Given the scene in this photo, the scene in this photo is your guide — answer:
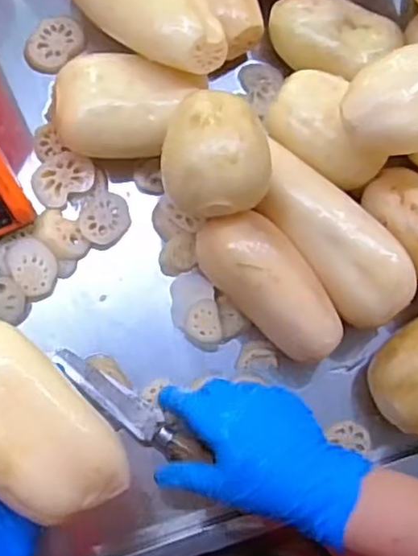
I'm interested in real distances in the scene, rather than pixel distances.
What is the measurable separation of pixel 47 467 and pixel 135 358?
17.9 centimetres

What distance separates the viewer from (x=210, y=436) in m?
0.46

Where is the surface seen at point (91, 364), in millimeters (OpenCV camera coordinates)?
(-100, 73, 526)

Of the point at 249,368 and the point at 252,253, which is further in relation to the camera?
the point at 249,368

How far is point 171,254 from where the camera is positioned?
1.793 ft

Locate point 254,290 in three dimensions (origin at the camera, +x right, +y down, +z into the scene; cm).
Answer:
(3.5, 0.9, 49.2)

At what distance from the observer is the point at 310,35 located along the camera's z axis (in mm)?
550

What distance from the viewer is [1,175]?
0.48m

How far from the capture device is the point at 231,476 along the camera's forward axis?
44.1 cm

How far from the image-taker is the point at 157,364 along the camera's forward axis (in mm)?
534

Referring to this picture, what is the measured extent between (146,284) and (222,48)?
205mm

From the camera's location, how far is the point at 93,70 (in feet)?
1.66

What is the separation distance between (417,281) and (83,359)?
0.920 feet

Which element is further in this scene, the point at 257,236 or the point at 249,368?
the point at 249,368

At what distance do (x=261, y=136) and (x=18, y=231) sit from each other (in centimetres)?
22.2

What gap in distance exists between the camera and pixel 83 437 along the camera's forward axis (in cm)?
37.3

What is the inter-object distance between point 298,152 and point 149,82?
137mm

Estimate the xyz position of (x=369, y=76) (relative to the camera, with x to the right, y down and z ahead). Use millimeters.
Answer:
(120, -153, 481)

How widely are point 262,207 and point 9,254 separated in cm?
21.5

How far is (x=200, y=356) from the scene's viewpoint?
0.54m
